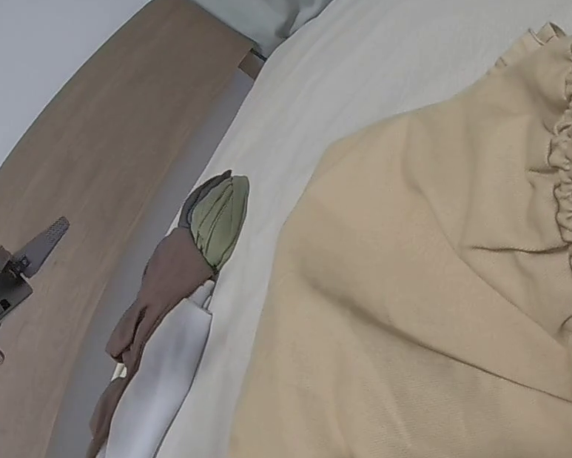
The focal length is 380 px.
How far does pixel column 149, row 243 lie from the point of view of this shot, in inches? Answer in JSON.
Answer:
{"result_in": 41.8}
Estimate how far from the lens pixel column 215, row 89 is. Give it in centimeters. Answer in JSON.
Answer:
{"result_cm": 130.5}
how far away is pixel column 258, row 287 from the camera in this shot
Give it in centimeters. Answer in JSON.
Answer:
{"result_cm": 37.1}
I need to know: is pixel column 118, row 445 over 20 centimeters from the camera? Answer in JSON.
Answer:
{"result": true}
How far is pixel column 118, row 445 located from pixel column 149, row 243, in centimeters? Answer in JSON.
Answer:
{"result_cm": 68.4}
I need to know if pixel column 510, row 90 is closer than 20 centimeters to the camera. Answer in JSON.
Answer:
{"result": true}
